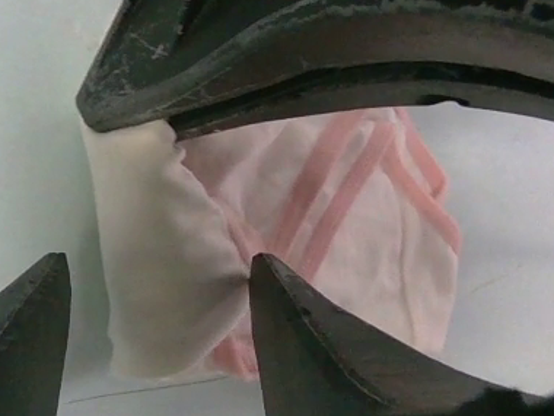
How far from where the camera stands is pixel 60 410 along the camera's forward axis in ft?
0.518

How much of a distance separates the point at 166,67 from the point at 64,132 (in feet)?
0.154

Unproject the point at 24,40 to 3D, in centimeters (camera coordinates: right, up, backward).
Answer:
(-6.3, 4.2, -14.7)

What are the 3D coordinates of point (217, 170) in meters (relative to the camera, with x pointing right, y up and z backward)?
(-0.017, 0.011, -0.175)

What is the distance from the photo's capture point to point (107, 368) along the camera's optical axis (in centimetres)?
16.8

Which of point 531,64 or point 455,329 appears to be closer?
point 531,64

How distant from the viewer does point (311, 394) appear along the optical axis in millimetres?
90

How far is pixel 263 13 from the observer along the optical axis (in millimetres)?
108

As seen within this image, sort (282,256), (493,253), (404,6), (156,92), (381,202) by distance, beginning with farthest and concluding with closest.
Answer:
1. (493,253)
2. (381,202)
3. (282,256)
4. (156,92)
5. (404,6)

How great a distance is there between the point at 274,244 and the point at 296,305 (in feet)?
0.271

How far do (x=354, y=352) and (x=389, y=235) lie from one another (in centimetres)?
14.4

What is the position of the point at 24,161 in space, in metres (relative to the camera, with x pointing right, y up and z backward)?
(-0.063, 0.012, -0.148)

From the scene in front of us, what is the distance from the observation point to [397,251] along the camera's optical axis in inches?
9.27

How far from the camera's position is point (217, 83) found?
11.4 cm

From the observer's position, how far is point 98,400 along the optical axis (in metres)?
0.166

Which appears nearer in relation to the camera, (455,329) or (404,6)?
(404,6)

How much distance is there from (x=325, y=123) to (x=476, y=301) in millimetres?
150

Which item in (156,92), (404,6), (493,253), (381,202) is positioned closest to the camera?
(404,6)

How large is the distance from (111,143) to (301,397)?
7.2 cm

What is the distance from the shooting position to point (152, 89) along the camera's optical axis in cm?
12.6

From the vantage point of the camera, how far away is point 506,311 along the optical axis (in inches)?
13.23

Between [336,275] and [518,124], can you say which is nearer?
[336,275]

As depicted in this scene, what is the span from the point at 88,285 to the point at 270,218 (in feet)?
0.190
